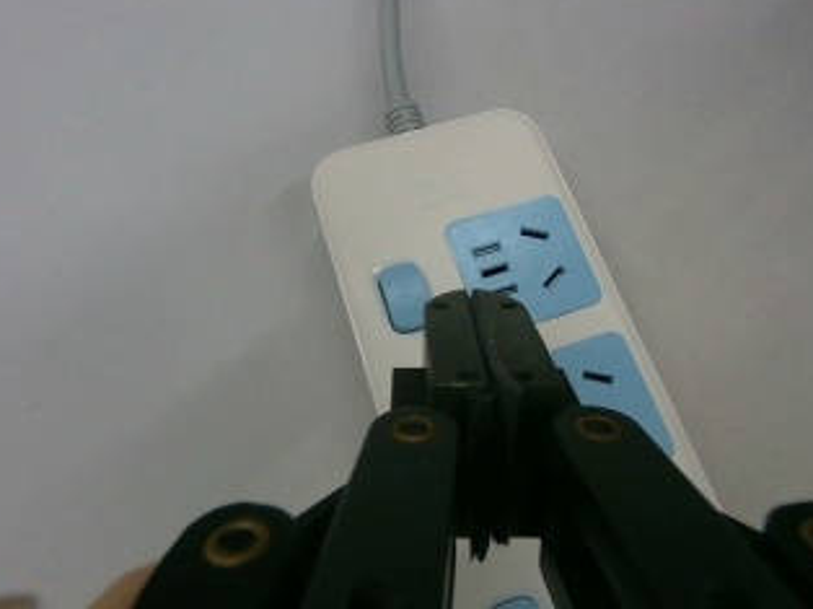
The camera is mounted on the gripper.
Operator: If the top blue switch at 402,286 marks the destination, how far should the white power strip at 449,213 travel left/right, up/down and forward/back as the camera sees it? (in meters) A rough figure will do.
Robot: left by 0.01 m, down by 0.02 m and back by 0.01 m
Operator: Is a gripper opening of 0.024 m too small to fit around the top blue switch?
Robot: no
